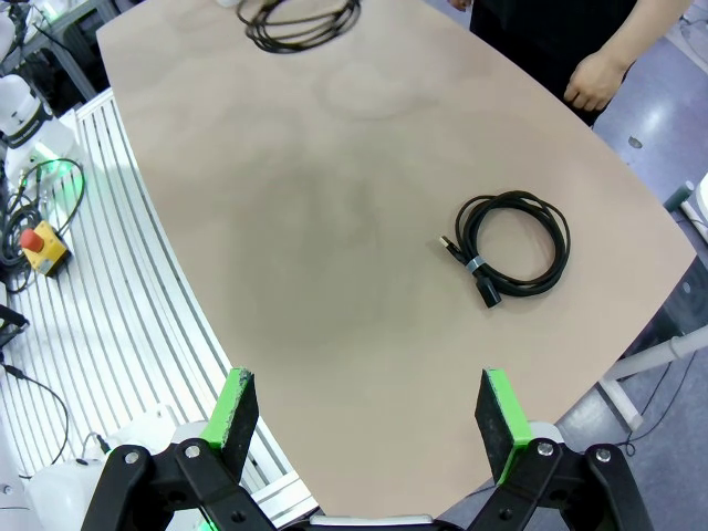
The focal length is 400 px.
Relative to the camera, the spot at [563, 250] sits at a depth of 42 centimetres.
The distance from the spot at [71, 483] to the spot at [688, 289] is 147 centimetres.
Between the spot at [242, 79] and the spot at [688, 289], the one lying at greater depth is the spot at [688, 289].
